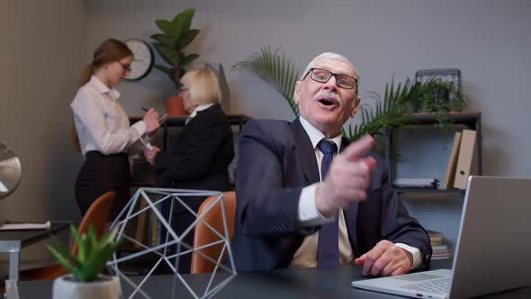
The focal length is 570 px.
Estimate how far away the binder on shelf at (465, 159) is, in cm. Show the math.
Opposite edges: (473, 130), (463, 189)
Actual size ≈ 39.8 cm
Size in pixels = √((473 - 463)² + (189 - 130)²) = 60 px
Distance = focal length · actual size / size in pixels = 570 · 39.8 / 60 = 378.1 cm
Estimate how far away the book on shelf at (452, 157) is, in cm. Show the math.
Opposite edges: (461, 132), (445, 189)
Actual size ≈ 39.7 cm
Size in pixels = √((461 - 445)² + (189 - 132)²) = 59 px
Distance = focal length · actual size / size in pixels = 570 · 39.7 / 59 = 383.5 cm
